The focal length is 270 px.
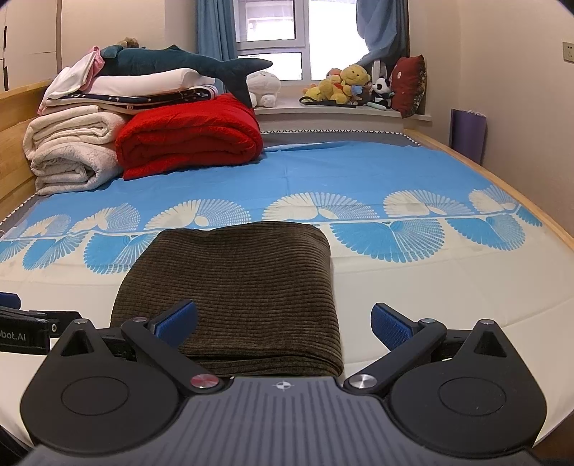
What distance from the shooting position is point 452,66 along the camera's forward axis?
1.072 m

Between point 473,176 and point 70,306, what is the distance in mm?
1224

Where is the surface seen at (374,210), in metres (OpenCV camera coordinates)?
(0.222, -0.080, 0.646)

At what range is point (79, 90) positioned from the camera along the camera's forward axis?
82.3cm

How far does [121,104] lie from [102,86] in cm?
18.3

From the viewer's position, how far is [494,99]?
36.01 inches

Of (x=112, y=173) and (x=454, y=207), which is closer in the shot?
(x=454, y=207)

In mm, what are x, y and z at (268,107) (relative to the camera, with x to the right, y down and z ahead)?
(-90, -738, 1357)

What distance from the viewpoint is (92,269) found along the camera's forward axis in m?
0.501

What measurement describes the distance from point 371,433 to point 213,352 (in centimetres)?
28.1

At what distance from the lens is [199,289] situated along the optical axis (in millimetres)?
381

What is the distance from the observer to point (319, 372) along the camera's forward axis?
0.277 metres

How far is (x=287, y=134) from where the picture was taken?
1.351 m

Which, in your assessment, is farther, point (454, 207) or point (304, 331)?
point (454, 207)

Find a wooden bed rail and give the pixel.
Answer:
(521, 199)

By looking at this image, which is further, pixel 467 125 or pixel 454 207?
pixel 467 125

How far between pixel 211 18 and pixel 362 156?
156.0 centimetres

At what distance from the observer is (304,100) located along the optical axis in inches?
61.69
